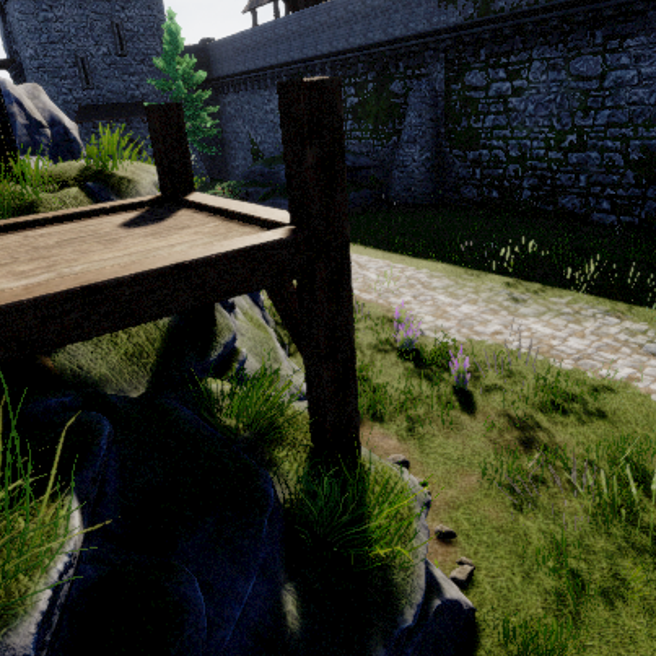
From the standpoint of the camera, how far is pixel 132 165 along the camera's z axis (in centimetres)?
816

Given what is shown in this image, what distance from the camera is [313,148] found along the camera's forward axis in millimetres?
3624

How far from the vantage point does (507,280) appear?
1469 cm

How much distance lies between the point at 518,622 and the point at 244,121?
4091 centimetres

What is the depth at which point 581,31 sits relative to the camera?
19088mm

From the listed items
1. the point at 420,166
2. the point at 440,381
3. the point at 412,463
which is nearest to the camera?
the point at 412,463

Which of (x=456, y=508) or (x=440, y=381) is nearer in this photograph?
(x=456, y=508)

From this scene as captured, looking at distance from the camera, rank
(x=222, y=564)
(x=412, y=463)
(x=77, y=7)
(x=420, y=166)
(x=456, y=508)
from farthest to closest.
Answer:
(x=77, y=7)
(x=420, y=166)
(x=412, y=463)
(x=456, y=508)
(x=222, y=564)

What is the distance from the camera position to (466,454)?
25.2 feet

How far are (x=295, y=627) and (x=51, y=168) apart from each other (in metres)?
7.01

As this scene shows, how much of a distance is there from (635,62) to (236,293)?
66.7 ft

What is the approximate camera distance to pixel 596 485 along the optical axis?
696 cm

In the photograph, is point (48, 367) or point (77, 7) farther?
point (77, 7)

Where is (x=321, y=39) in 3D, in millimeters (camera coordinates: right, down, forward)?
(-459, -16694, 29779)

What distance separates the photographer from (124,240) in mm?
4443

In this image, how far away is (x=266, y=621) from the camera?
330cm

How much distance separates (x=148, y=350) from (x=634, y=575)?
18.8 ft

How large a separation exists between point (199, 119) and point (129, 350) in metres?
30.5

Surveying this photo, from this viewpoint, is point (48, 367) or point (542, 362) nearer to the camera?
point (48, 367)

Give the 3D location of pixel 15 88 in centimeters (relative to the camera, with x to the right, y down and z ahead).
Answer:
(-869, -666, 1388)

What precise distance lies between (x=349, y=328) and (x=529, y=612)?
354 cm

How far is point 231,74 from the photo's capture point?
3887cm

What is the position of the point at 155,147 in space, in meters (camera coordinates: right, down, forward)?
(-2.05, -2.15, 6.02)
